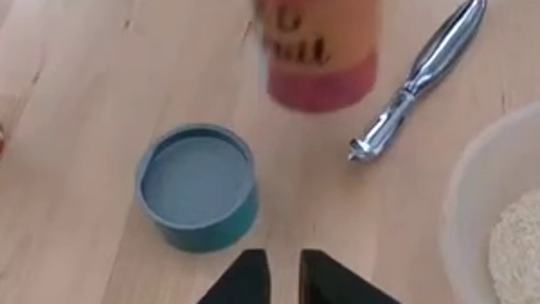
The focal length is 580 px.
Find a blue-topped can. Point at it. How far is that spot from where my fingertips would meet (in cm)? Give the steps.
Where the fingertips would meet: at (287, 285), depth ≈ 10.9 cm
Blue-topped can: at (195, 187), depth ≈ 31.5 cm
Ahead = object depth − fingertip depth = 31.5 − 10.9 = 20.6 cm
Right of the fingertips ≈ -3.0 cm
Down from the fingertips ≈ -1.7 cm
Total distance = √(ahead² + right² + down²) = √(20.6² + (-3.0)² + (-1.7)²) = 20.9 cm
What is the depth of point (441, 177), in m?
0.330
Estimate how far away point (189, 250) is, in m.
0.323
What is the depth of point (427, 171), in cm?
33.3
